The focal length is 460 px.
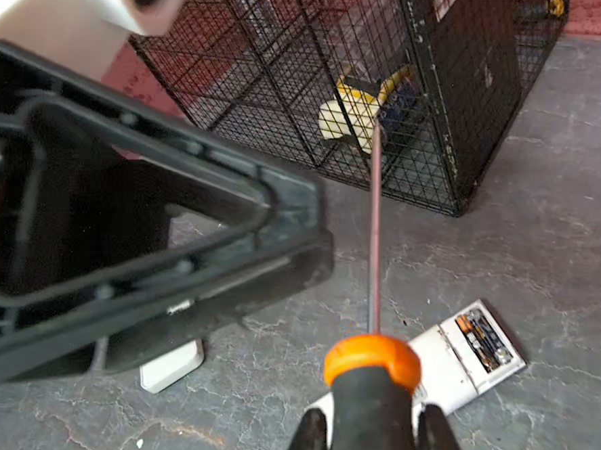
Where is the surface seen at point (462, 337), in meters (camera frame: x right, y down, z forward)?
(0.120, 0.076, 0.331)

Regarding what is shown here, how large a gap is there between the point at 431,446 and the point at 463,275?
319mm

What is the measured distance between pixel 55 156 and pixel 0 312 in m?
0.032

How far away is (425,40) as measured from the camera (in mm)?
294

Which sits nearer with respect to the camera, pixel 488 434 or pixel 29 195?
pixel 29 195

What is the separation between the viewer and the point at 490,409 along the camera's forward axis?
30.9cm

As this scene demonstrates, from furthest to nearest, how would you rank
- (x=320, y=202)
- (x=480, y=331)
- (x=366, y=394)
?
(x=480, y=331) > (x=320, y=202) > (x=366, y=394)

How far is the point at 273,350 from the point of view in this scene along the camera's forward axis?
41.4 cm

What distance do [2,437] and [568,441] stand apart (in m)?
0.492

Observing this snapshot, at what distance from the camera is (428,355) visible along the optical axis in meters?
0.332

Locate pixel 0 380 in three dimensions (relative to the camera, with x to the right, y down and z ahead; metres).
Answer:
(-0.055, 0.026, 0.098)

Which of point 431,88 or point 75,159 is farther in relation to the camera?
point 431,88

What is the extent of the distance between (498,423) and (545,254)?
0.424 ft

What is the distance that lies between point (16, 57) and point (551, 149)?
425 millimetres

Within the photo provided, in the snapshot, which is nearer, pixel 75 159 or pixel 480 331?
pixel 75 159

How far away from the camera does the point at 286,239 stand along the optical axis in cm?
10.5

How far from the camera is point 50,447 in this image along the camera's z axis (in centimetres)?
46.0

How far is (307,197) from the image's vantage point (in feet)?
0.351

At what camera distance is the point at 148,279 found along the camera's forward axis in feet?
0.334

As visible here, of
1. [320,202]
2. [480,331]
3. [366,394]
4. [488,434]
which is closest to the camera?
[366,394]

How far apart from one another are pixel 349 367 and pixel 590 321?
0.297 m

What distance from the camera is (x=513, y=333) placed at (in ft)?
1.080

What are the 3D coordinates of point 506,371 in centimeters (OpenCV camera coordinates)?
(14.2, 9.3, 30.7)
